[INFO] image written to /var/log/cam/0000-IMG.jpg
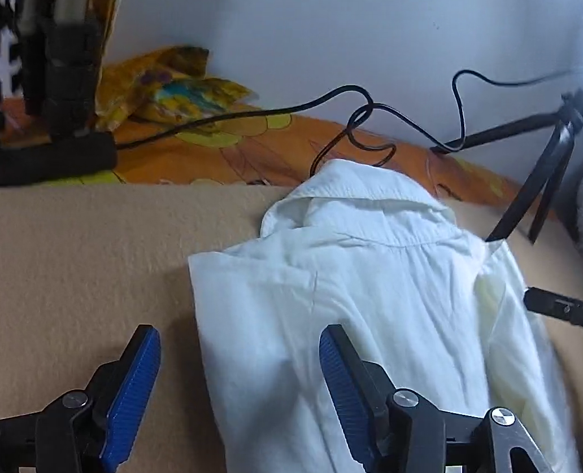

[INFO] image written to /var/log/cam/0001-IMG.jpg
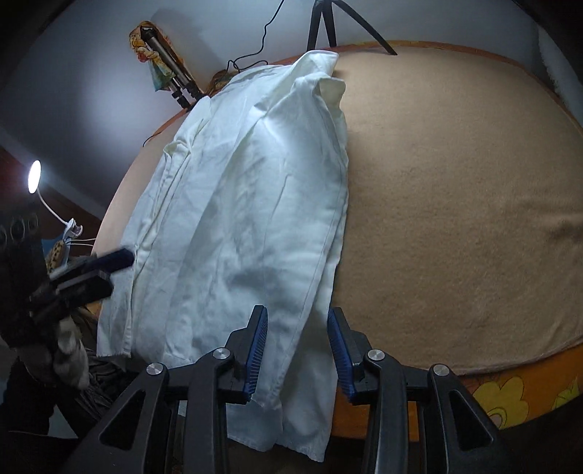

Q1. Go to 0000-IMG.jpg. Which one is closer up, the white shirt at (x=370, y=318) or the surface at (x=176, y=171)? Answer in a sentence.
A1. The closer one is the white shirt at (x=370, y=318).

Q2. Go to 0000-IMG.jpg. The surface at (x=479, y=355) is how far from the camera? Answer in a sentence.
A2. The surface at (x=479, y=355) sits about 0.168 m away.

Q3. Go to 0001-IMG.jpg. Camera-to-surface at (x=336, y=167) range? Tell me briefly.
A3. Around 0.163 m.

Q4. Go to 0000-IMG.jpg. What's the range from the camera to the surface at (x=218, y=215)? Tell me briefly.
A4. Maybe 0.162 m.

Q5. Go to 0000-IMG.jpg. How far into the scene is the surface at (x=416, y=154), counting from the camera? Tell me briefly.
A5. Somewhere near 0.320 m.

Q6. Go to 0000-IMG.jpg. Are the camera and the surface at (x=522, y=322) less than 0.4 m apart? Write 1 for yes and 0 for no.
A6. 1

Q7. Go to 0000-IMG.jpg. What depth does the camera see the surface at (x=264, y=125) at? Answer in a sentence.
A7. It's 0.234 m away.

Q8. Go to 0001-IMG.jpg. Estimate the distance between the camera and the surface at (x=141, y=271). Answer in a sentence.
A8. The depth is 0.236 m.

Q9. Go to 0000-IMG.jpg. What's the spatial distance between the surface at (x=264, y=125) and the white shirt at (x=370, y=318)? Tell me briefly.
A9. Close to 0.150 m.

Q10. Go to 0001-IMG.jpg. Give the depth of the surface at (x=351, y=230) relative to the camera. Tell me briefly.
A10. Maybe 0.162 m.

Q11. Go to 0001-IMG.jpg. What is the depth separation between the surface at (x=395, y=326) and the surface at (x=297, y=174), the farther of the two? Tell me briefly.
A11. by 0.048 m

